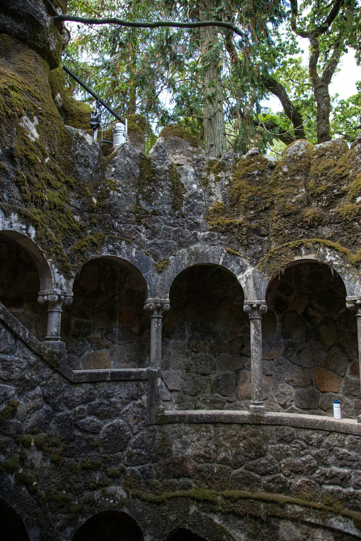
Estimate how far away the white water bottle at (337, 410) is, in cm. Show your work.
Edge pixels: (336, 399), (337, 418)
Physical size ≈ 21.8 cm
Size in pixels = √((337 - 336)² + (418 - 399)²) = 19 px
Focal length ≈ 400 px
Depth = focal length × physical size / size in pixels = 400 × 21.8 / 19 = 458.9 cm
